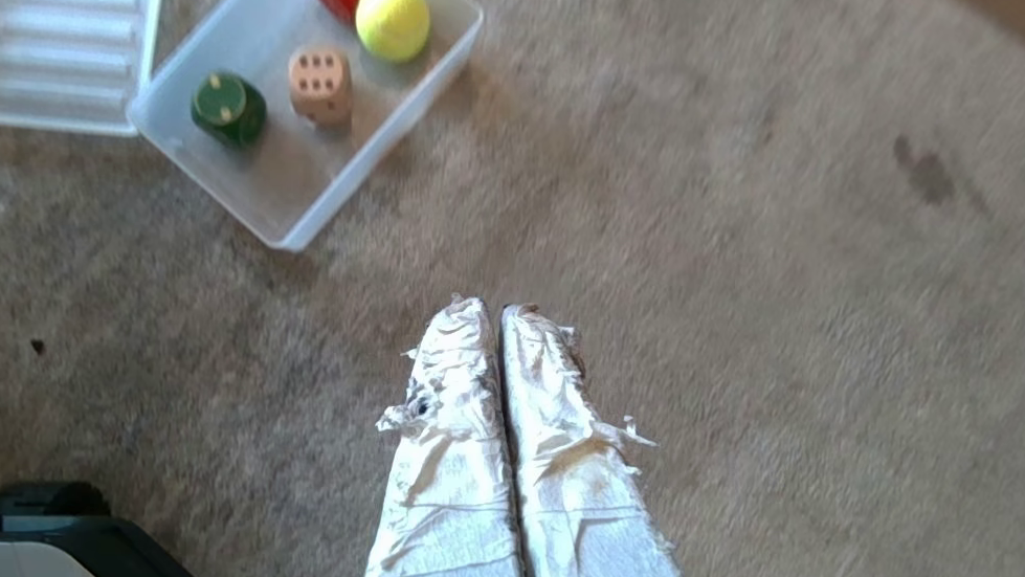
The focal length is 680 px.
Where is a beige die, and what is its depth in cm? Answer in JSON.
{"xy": [319, 84], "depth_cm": 59.5}
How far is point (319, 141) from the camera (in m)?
0.643
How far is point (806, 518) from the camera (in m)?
0.623
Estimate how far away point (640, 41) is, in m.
0.645
